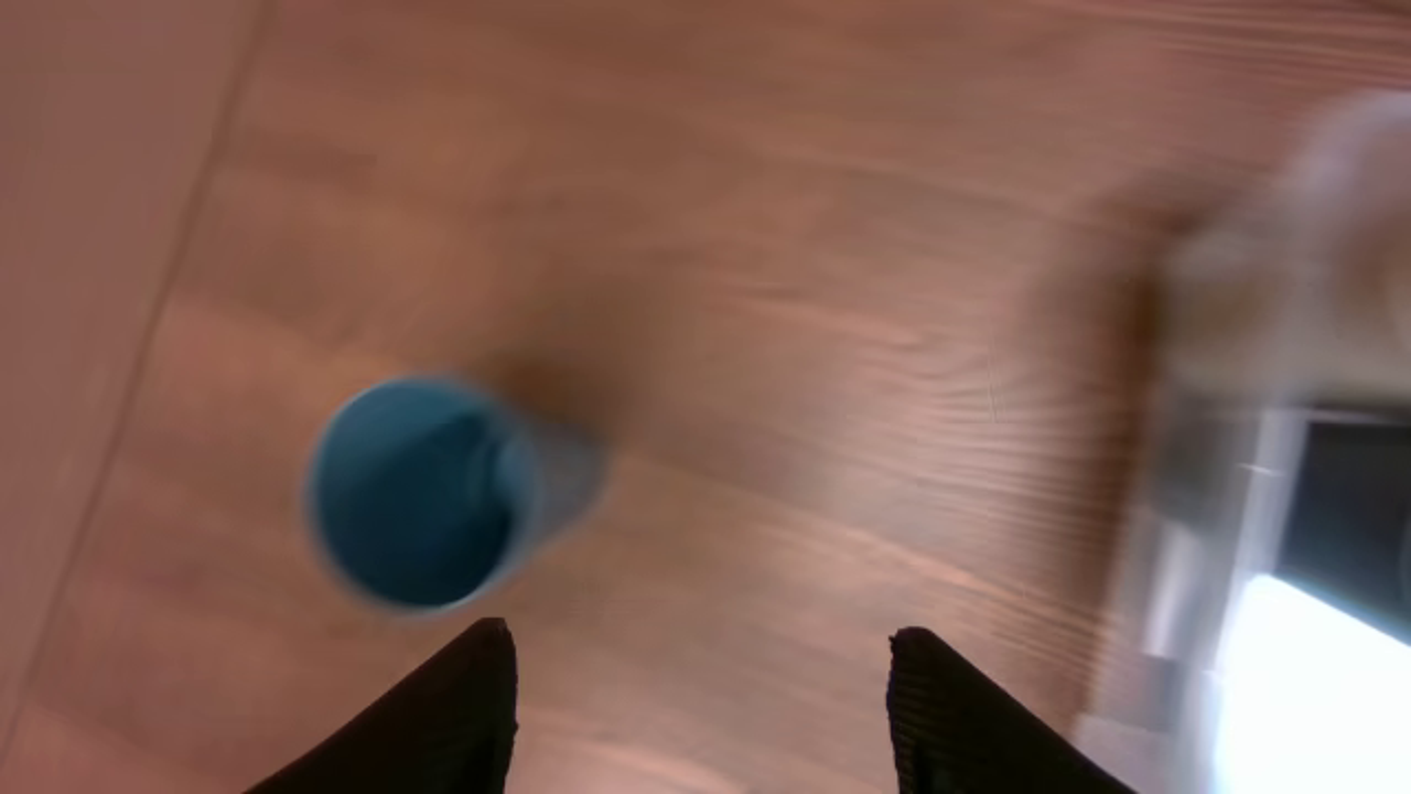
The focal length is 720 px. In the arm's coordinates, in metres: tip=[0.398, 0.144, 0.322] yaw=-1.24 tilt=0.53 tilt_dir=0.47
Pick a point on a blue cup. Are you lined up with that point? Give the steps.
Blue cup: pixel (453, 481)
Spot straight below the gripper: (750, 496)
Error right in the image ≈ -0.160 m
Error up in the image ≈ 0.007 m
Image right, in the arm's axes = (cos(yaw), sin(yaw)) = (cos(-1.24), sin(-1.24)) = (0.325, -0.946)
Image up, in the arm's axes = (-sin(yaw), cos(yaw)) = (0.946, 0.325)
Move = error right · image right + error up · image up = -0.160 · (0.325, -0.946) + 0.007 · (0.946, 0.325) = (-0.045, 0.154) m
Goal = tip + move = (0.398, 0.144) + (-0.045, 0.154) = (0.353, 0.298) m
Length of the move = √((-0.045)² + 0.154²) = 0.160 m
Lined up (within 0.02 m)? 0.160 ≥ 0.02, so no
